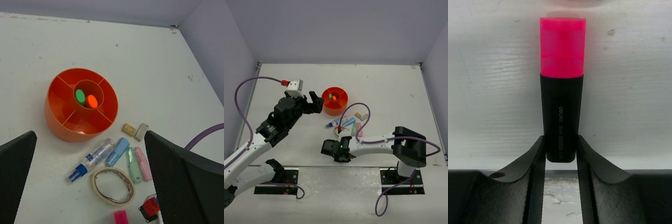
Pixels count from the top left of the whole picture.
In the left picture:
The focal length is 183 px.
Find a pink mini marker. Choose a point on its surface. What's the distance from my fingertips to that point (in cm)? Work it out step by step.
Where the fingertips would meet: pixel (88, 143), depth ≈ 14.8 cm
Pink mini marker: pixel (143, 163), depth ≈ 44.7 cm
Ahead = object depth − fingertip depth = 44.7 − 14.8 = 29.9 cm
Right of the fingertips ≈ 12.0 cm
Down from the fingertips ≈ 9.9 cm
Distance = √(ahead² + right² + down²) = √(29.9² + 12.0² + 9.9²) = 33.7 cm
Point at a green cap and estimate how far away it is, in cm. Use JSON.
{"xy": [80, 96], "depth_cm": 32.8}
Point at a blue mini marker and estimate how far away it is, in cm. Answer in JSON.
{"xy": [116, 151], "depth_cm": 43.4}
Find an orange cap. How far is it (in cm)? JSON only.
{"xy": [91, 101], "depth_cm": 33.3}
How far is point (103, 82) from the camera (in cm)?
40.7
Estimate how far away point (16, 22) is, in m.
0.508
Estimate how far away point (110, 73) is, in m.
0.549
